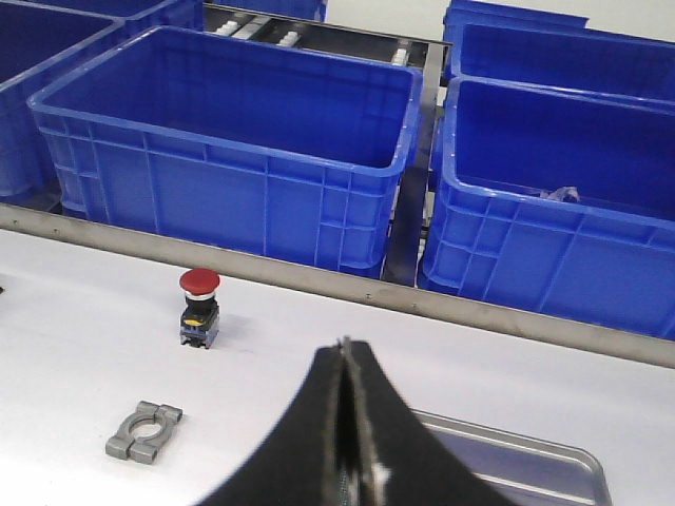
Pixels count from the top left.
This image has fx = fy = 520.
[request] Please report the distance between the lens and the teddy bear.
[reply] No teddy bear visible
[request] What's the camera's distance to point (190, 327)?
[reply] Approximately 51.7 centimeters
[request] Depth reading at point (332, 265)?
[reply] Approximately 62.7 centimeters
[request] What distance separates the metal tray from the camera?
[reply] Approximately 45.7 centimeters
